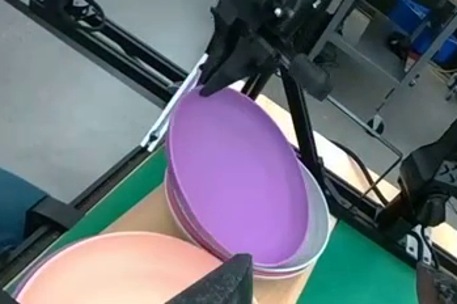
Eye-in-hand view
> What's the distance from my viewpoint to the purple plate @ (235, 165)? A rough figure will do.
47 centimetres
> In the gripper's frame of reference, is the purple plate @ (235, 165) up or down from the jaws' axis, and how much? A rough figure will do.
8 centimetres down
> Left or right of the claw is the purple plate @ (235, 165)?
Left
